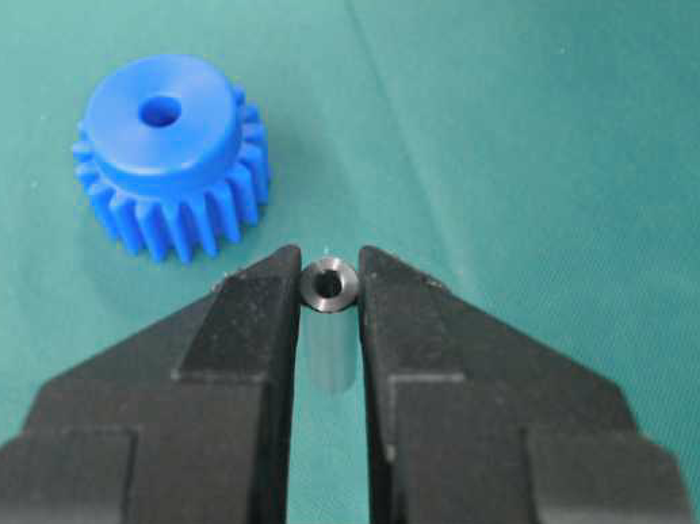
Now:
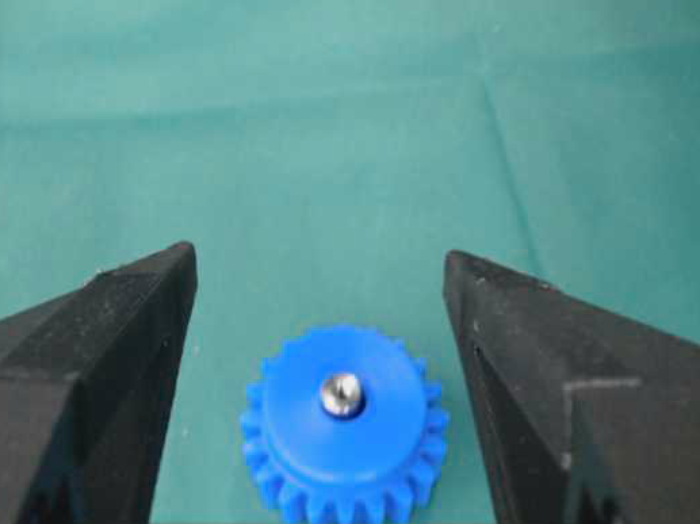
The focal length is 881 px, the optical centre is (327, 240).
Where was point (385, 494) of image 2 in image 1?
[206, 194]
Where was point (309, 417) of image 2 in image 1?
[129, 127]
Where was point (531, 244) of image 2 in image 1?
[350, 7]
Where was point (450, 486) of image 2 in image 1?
[278, 205]
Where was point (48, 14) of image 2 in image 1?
out of view
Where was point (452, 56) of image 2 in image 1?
out of view
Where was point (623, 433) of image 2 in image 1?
on the gripper
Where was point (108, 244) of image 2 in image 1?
out of view
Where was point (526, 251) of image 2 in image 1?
[345, 13]
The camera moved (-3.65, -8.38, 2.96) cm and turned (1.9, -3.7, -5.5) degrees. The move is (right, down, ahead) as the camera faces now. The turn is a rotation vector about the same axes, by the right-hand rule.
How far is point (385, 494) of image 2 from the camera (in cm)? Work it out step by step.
Match in image 1: (206, 194)
Lens distortion: small
Corrected for the turn = (206, 194) rotated by (-1.9, 3.7, 5.5) degrees = (267, 215)
Disparity in y = 215 - 494 = -279 px
Pixels from centre = 215 - 240 = -25 px
Depth = (focal length · move down - pixels from centre · move ahead) / disparity = (881 · (-8.38) - (-25) · 2.96) / (-279) = (-7382.78 - (-74)) / (-279) = -7308.78 / (-279) = 26.2 cm
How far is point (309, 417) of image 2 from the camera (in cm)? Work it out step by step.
Match in image 1: (129, 127)
Lens distortion: small
Corrected for the turn = (129, 127) rotated by (-1.9, 3.7, 5.5) degrees = (199, 142)
Disparity in y = 142 - 417 = -275 px
Pixels from centre = 142 - 240 = -98 px
Depth = (focal length · move down - pixels from centre · move ahead) / disparity = (881 · (-8.38) - (-98) · 2.96) / (-275) = (-7382.78 - (-290.08)) / (-275) = -7092.7 / (-275) = 25.8 cm
